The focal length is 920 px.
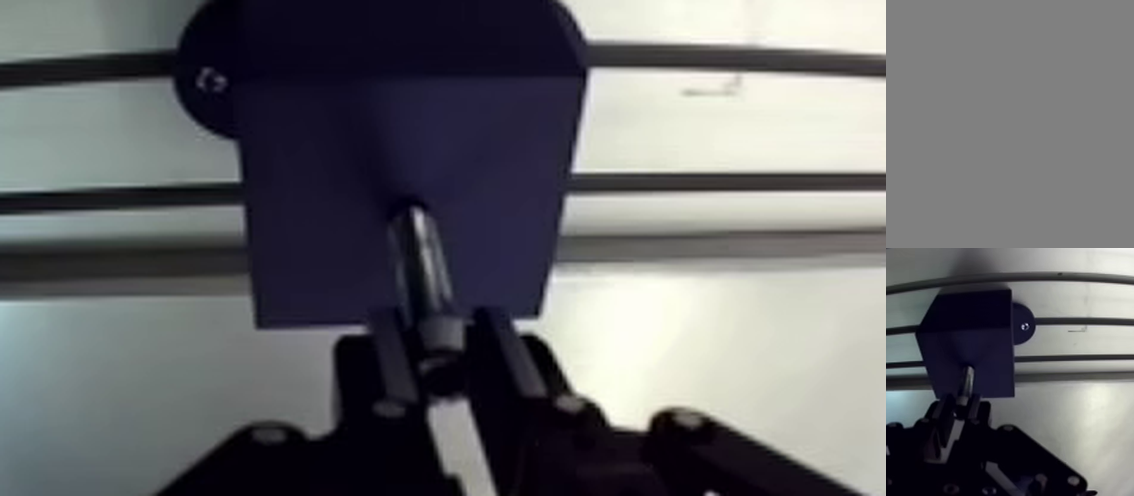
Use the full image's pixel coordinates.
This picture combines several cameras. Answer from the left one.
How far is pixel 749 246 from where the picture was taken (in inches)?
13.04

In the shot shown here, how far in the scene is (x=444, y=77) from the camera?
7.37 inches

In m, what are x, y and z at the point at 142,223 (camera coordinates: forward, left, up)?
(0.290, 0.099, 0.008)

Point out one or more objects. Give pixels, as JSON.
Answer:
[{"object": "small screw", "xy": [208, 80]}]

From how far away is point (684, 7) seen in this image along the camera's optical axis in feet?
0.86

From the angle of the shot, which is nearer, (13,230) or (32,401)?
(13,230)

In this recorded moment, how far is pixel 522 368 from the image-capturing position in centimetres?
15.6

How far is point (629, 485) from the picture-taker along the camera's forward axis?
0.374ft

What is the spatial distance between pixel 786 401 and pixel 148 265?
0.28 meters

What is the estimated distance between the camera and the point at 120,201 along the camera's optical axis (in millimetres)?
285

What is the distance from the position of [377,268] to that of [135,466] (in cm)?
20.7

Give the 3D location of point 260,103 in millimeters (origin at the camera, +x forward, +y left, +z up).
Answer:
(183, 37, 30)

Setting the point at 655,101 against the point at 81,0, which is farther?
the point at 655,101

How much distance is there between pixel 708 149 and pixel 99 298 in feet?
0.70

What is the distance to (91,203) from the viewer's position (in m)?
0.28

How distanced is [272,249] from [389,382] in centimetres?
7.1

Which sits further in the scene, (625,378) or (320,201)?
(625,378)

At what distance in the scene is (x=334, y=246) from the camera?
21.2 centimetres
